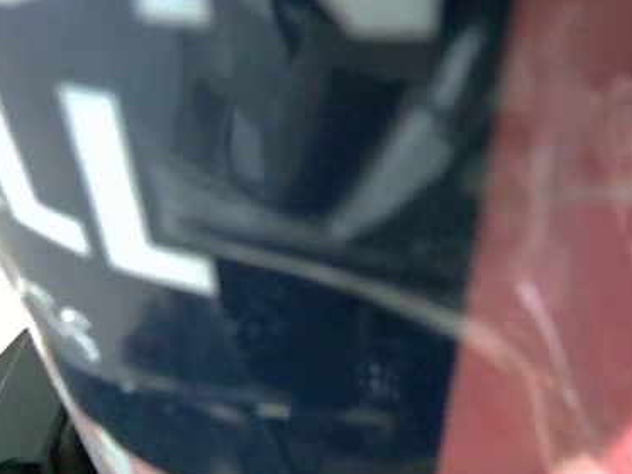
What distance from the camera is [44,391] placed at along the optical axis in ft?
0.220

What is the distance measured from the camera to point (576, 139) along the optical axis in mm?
41

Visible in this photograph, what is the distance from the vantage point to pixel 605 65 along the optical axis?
3.8cm

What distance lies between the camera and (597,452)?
0.057m

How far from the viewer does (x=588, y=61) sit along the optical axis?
3.8cm

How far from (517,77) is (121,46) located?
0.078 ft

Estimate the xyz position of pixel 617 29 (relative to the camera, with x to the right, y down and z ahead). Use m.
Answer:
(0.017, -0.012, 0.037)

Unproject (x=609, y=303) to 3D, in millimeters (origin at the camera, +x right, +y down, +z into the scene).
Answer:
(21, 5, 49)

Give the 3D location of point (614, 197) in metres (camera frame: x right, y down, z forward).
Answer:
(0.020, -0.003, 0.044)

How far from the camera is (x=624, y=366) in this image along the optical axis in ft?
0.172

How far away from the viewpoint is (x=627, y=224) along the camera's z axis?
4.5 cm

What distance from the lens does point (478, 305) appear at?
4.8 cm

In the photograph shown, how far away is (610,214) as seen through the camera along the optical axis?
4.4 cm
